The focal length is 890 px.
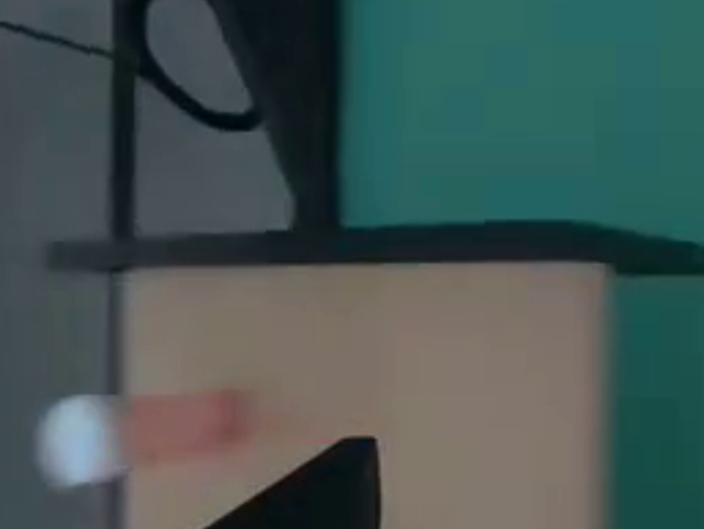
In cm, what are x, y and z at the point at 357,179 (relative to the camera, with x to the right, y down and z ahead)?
(0.5, -4.4, 47.5)

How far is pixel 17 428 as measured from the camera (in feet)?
6.898

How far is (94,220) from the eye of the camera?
198.4cm

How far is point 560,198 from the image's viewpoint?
406mm

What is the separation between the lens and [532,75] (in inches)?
16.48

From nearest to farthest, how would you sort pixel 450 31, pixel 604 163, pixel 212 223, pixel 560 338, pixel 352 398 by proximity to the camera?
pixel 560 338 → pixel 352 398 → pixel 604 163 → pixel 450 31 → pixel 212 223

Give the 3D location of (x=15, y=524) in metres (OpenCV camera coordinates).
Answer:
(-0.746, 0.589, 2.095)

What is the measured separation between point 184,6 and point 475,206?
54.95 inches

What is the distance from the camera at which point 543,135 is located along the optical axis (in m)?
0.413

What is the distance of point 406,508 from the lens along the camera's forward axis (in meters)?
0.278

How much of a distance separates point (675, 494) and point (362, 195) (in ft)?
0.715

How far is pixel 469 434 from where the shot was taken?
0.875 ft

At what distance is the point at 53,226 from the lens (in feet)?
6.762

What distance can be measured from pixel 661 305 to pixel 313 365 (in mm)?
165

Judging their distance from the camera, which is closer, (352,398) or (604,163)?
(352,398)

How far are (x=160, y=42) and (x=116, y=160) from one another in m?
0.313

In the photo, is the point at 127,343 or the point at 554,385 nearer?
the point at 554,385

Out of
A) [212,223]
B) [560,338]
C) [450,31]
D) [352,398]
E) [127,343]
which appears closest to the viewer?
[560,338]

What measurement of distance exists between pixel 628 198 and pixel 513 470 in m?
0.175

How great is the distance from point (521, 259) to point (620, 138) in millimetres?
162

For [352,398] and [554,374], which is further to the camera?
[352,398]

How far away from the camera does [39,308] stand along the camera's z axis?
2.076 meters

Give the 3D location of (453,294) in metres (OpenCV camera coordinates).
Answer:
(0.032, 0.009, 0.272)
